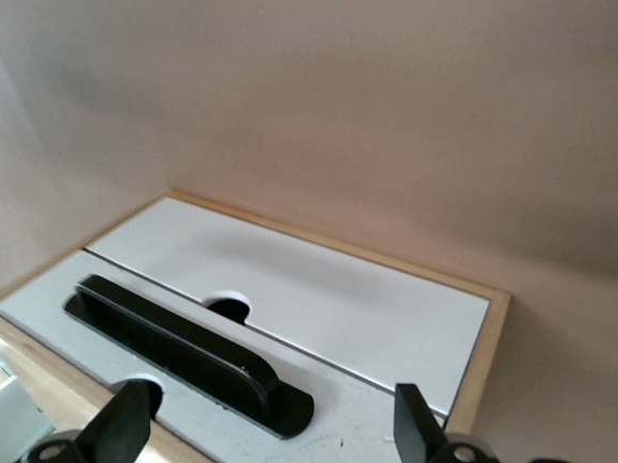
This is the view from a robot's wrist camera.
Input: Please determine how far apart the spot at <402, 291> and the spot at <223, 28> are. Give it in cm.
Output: 22.6
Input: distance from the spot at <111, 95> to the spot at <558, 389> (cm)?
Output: 46.4
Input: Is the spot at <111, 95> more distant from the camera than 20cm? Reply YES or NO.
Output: YES
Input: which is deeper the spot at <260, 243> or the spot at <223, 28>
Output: spot at <260, 243>
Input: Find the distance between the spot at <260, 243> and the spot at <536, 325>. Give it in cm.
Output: 21.7
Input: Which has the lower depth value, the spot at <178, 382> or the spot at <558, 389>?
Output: spot at <178, 382>
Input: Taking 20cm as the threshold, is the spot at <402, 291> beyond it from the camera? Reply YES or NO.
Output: YES
